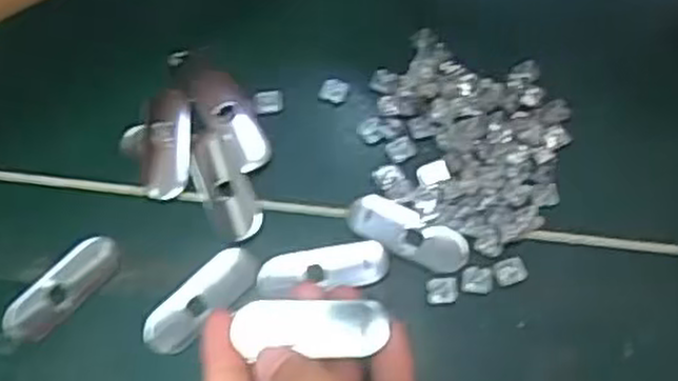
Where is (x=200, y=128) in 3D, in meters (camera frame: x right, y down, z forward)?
(-0.059, -0.026, 0.337)

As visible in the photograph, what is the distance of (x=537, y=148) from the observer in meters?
0.334

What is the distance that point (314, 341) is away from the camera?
259 millimetres

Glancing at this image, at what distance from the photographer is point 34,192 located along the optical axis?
0.332m

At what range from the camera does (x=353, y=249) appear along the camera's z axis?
31.7 cm

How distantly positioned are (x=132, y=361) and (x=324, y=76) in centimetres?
14.4

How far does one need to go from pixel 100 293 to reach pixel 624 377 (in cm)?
20.4

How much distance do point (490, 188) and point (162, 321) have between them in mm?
141

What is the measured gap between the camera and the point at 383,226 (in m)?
0.324

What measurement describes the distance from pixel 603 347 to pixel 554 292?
28 millimetres

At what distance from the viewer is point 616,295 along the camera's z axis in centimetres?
31.4

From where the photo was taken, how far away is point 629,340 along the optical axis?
30.8cm

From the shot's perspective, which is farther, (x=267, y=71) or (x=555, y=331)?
(x=267, y=71)

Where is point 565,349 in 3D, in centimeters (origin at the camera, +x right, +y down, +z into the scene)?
(8.7, 6.1, 30.6)

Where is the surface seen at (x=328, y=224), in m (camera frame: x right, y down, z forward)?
(-0.004, 0.014, 0.325)

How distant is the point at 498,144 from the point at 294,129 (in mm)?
87

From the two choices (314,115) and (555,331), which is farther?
(314,115)

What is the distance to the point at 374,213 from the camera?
0.326 m

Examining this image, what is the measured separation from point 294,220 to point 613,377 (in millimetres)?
137

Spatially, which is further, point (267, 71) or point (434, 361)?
point (267, 71)

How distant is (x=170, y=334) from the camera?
30.5 cm
